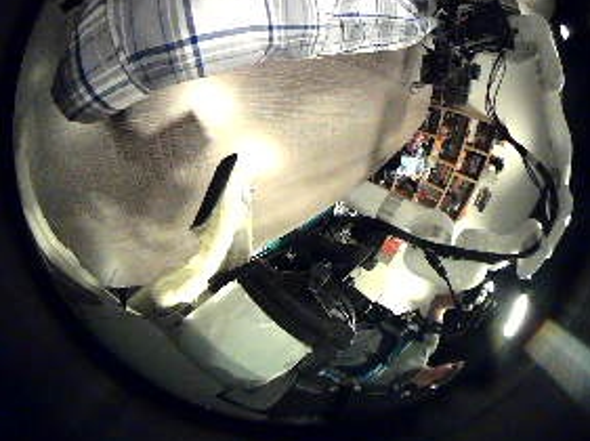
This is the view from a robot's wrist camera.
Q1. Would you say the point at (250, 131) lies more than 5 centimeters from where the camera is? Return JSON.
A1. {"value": true}

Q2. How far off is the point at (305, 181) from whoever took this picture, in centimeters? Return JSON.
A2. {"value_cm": 19.0}

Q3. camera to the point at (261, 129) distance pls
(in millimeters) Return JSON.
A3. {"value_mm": 111}

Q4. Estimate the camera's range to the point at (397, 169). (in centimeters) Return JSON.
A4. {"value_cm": 135.0}

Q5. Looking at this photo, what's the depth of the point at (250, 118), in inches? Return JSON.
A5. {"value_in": 3.9}

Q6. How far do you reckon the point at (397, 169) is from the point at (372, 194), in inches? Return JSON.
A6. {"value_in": 50.9}

